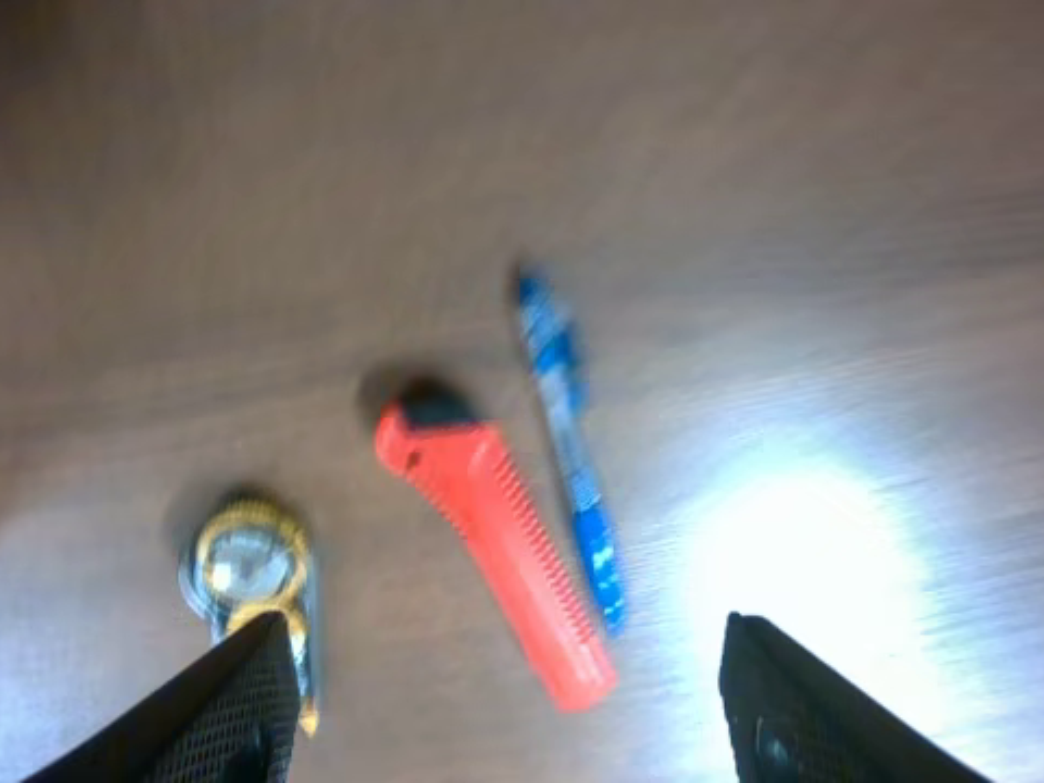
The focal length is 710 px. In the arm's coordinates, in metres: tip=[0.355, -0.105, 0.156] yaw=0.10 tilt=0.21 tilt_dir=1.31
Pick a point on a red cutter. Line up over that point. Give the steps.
Red cutter: at (440, 446)
Going straight down, the gripper lands at: (481, 381)
Gap right in the picture ≈ -0.015 m
Gap up in the picture ≈ -0.020 m
Picture right, in the arm's axes = (cos(yaw), sin(yaw)) = (cos(0.10), sin(0.10)) = (0.995, 0.100)
Picture up, in the arm's axes = (-sin(yaw), cos(yaw)) = (-0.100, 0.995)
Move = gap right × picture right + gap up × picture up = -0.015 × (0.995, 0.100) + (-0.020) × (-0.100, 0.995) = (-0.013, -0.021) m
Goal = tip + move = (0.355, -0.105) + (-0.013, -0.021) = (0.342, -0.126) m
Distance to move = √((-0.013)² + (-0.021)²) = 0.025 m
Lined up before the move (within 0.02 m)? 0.025 ≥ 0.02, so no
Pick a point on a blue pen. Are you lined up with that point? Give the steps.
Blue pen: at (547, 318)
Going straight down, the gripper lands at: (481, 381)
Gap right in the picture ≈ 0.022 m
Gap up in the picture ≈ 0.024 m
Picture right, in the arm's axes = (cos(yaw), sin(yaw)) = (cos(0.10), sin(0.10)) = (0.995, 0.100)
Picture up, in the arm's axes = (-sin(yaw), cos(yaw)) = (-0.100, 0.995)
Move = gap right × picture right + gap up × picture up = 0.022 × (0.995, 0.100) + 0.024 × (-0.100, 0.995) = (0.019, 0.026) m
Goal = tip + move = (0.355, -0.105) + (0.019, 0.026) = (0.374, -0.079) m
Distance to move = √(0.019² + 0.026²) = 0.032 m
Lined up (within 0.02 m)? 0.032 ≥ 0.02, so no
